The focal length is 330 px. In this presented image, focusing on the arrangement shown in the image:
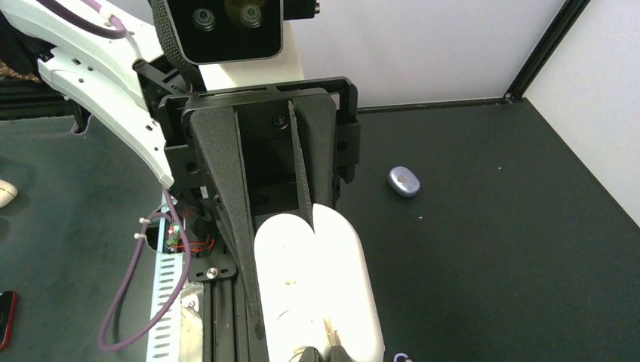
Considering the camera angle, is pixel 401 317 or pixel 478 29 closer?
pixel 401 317

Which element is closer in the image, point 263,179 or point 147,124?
point 263,179

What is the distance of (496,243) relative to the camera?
0.553 metres

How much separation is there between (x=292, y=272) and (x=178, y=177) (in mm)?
90

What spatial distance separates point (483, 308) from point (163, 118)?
20.02 inches

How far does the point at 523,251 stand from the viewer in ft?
1.794

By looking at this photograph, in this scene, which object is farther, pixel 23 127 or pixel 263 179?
pixel 23 127

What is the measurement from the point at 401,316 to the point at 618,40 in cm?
66.2

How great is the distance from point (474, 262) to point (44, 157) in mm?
777

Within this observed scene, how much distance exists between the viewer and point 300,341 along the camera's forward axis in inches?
3.87

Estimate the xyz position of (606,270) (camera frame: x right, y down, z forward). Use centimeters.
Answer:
(48.1, 14.6, 53.5)

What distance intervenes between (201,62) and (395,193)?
0.512 metres

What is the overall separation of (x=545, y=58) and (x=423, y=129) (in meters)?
0.357

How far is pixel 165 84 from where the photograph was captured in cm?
26.7

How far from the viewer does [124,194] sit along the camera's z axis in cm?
55.7

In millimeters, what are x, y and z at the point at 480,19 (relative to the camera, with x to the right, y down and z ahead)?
(346, -342, 682)

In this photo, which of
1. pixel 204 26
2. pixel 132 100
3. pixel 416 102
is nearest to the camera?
pixel 204 26

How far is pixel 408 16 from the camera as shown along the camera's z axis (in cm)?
64.5

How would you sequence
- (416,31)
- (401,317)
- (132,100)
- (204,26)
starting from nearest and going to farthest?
(204,26) → (132,100) → (401,317) → (416,31)

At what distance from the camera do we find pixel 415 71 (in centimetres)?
75.9

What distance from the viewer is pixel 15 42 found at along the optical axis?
343mm

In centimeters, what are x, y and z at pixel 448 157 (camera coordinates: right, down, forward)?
(27.0, -5.0, 66.5)

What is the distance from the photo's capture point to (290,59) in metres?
0.175
